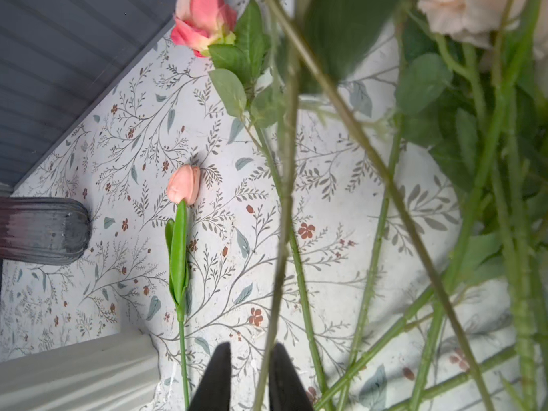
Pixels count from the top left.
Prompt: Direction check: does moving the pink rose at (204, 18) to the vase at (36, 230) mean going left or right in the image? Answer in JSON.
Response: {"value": "left"}

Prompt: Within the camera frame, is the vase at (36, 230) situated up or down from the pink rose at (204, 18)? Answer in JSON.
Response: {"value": "down"}

